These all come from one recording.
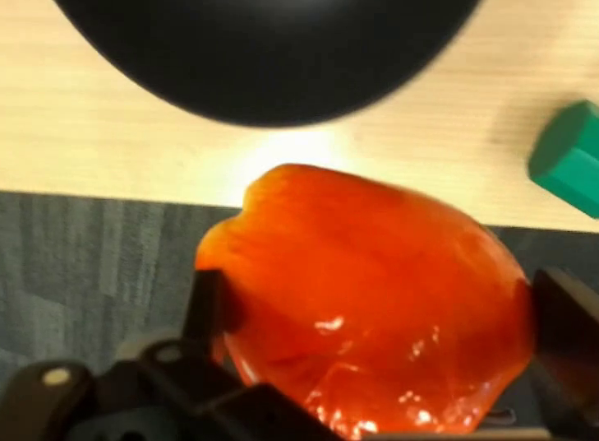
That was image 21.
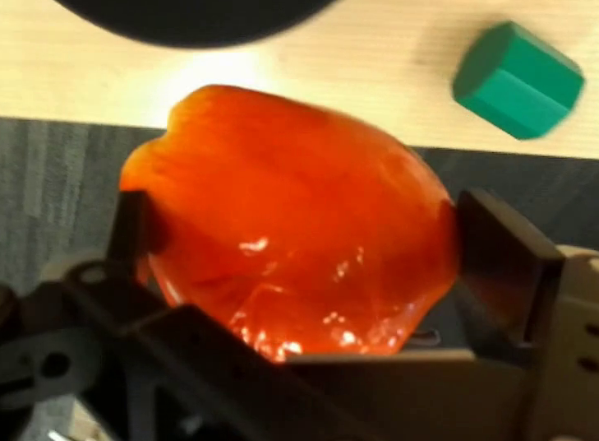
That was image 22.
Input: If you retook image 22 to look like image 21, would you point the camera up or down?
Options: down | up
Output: up
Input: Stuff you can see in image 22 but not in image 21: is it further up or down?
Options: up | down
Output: down
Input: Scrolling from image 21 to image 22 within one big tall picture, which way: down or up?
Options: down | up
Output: down
